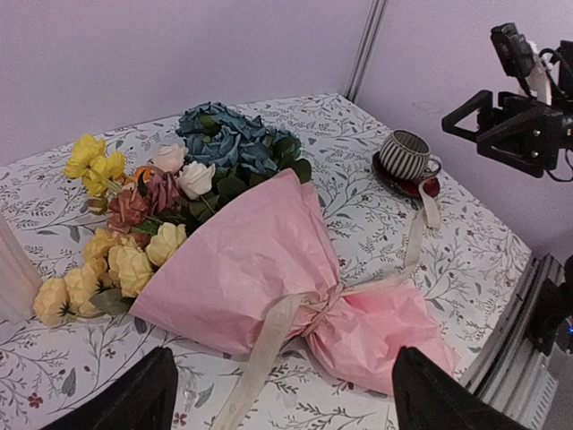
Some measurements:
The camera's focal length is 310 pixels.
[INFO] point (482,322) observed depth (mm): 384
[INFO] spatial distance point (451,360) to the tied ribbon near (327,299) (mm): 186
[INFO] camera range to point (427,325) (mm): 313
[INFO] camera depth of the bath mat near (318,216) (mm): bath mat not found
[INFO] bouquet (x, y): (260,261)
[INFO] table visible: yes
